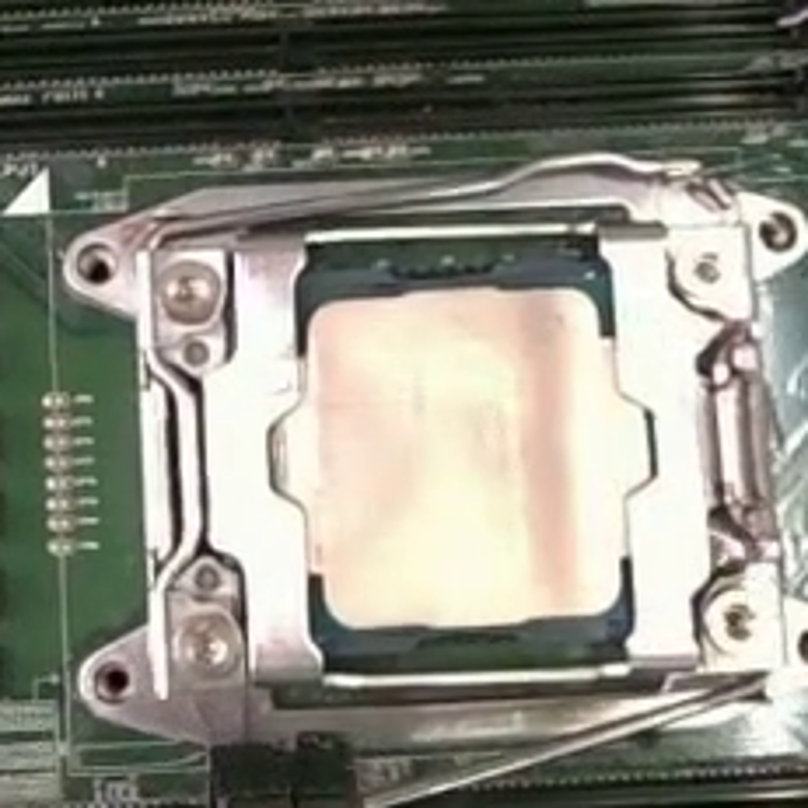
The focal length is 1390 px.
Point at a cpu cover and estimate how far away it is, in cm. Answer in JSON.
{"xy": [218, 463], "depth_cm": 18.3}
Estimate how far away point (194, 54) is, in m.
0.192
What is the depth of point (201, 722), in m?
0.182
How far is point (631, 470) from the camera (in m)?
0.182
